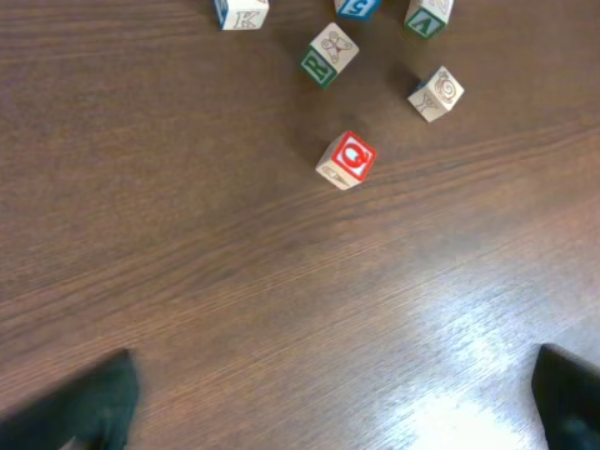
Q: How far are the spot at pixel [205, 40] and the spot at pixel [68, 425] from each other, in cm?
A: 29.1 cm.
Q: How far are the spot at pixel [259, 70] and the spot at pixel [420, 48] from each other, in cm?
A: 16.4 cm.
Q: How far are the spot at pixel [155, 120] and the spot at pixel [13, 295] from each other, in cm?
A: 13.6 cm.
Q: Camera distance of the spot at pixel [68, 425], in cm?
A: 7.3 cm.
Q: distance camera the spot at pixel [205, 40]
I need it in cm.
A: 30.7 cm.
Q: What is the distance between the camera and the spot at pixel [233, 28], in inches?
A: 12.3 in.
